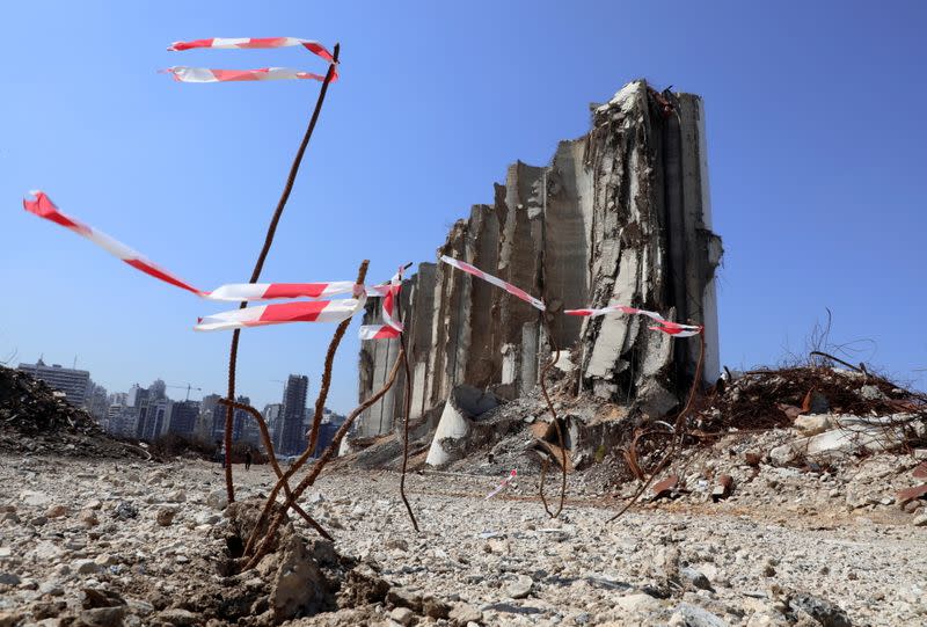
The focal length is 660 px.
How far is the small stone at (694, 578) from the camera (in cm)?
348.2
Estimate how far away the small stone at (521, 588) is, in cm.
318.2
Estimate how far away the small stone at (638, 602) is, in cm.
291.8
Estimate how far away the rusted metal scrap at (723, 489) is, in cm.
886.7
